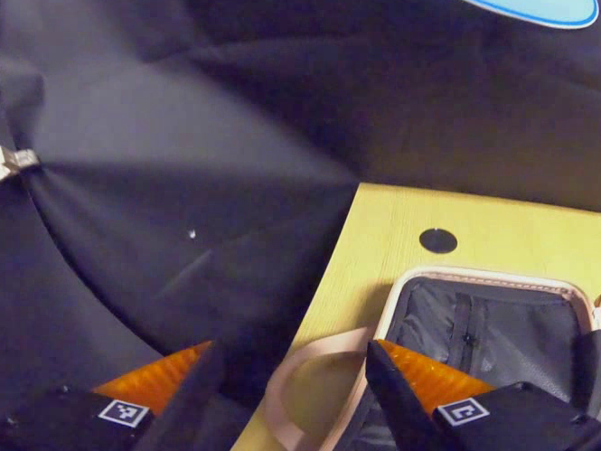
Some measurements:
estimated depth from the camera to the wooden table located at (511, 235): 38.5 cm
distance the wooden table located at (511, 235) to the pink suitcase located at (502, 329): 24.6 cm
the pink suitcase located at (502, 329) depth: 21.2 cm
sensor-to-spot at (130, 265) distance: 40.9 cm
